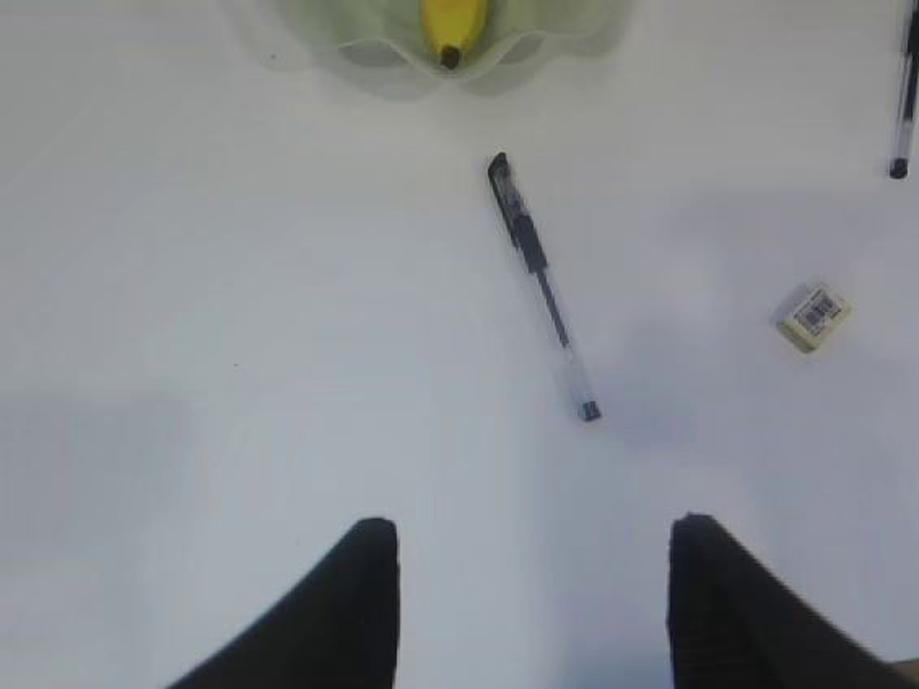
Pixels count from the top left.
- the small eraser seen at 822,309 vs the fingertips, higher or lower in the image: Higher
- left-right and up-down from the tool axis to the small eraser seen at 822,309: Right: 152mm; down: 52mm
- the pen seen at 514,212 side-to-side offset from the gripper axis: Left: 8mm
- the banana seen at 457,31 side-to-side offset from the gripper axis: Left: 37mm
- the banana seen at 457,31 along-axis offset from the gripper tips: 333mm
